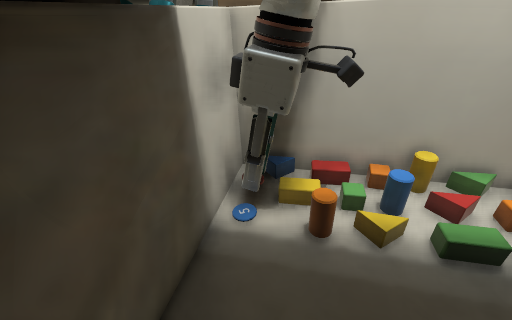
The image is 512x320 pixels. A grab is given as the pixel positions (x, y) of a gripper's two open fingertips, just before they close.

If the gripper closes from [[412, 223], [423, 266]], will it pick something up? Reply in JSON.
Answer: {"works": false, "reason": "slips"}

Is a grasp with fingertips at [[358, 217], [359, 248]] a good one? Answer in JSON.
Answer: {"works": false, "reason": "slips"}

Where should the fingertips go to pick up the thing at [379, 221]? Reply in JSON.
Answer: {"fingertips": [[358, 237], [413, 231]]}

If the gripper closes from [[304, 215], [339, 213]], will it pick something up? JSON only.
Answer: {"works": true}

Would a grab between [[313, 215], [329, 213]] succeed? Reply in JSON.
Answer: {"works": false, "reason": "too_narrow"}

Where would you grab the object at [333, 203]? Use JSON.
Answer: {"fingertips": [[301, 210], [344, 218]]}

